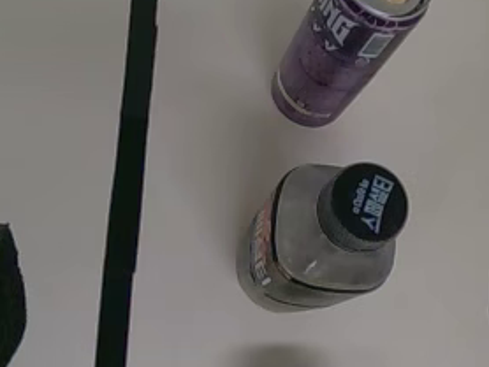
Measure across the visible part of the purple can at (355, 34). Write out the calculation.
Real size ≈ 5.3 cm
Opposite edges: (311, 9), (390, 55)
Apparent size = √((390 - 311)² + (55 - 9)²) = 91 px
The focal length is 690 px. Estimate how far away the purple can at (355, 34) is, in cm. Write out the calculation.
Depth = focal length × real size / apparent size = 690 × 5.3 / 91 = 40.2 cm
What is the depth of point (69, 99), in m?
0.459
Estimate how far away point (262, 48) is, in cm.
51.2
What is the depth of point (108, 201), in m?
0.448
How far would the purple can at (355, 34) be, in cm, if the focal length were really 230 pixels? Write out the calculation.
Depth = focal length × real size / apparent size = 230 × 5.3 / 91 = 13.4 cm
